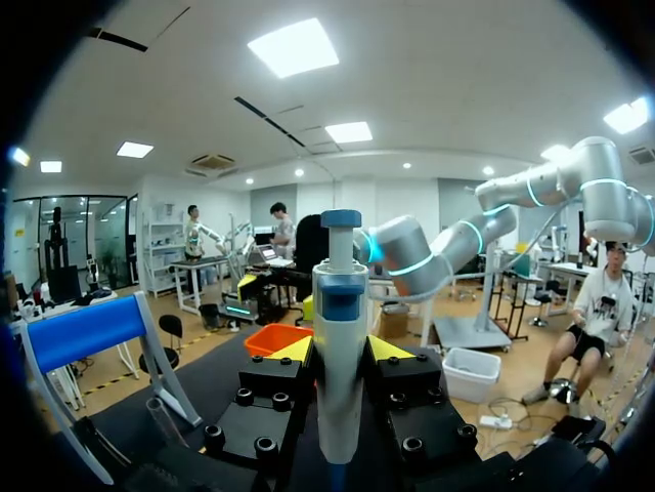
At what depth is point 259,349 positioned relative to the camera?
470 millimetres

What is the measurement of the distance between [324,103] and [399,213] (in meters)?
3.53

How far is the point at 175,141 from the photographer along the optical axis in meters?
2.24

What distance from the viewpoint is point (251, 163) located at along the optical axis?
3.94 metres

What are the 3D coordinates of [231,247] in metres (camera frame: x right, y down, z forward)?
(-1.496, -0.121, 2.824)

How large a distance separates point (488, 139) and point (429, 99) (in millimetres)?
1468

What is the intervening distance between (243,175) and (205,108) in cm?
281.0

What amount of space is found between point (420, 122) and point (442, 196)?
284.1cm

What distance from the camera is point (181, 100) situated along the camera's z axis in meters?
1.39

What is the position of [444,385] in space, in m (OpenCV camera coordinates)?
(0.266, 0.322, 0.422)

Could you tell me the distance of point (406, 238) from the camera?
394 mm

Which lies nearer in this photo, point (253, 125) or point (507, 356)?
point (507, 356)

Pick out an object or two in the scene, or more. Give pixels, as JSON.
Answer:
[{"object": "pipette", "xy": [341, 337]}]

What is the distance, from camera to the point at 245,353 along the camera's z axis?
580 millimetres

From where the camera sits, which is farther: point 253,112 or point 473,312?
point 473,312

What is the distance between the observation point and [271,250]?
281.4 cm

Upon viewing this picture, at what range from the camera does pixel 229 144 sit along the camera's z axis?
2.82 m

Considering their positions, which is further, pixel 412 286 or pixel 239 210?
pixel 239 210
